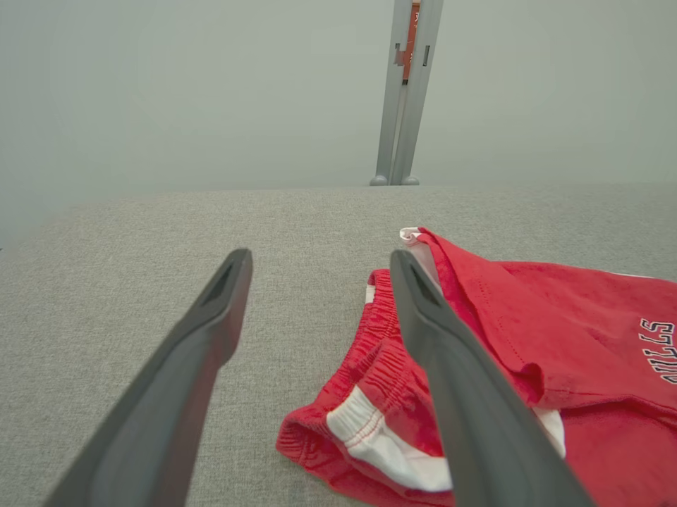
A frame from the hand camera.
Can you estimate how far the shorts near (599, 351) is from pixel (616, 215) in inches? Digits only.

11.3

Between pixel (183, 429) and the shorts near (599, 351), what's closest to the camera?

pixel (183, 429)

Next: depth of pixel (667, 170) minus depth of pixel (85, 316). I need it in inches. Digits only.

23.3

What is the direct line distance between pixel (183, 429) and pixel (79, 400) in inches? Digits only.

8.3

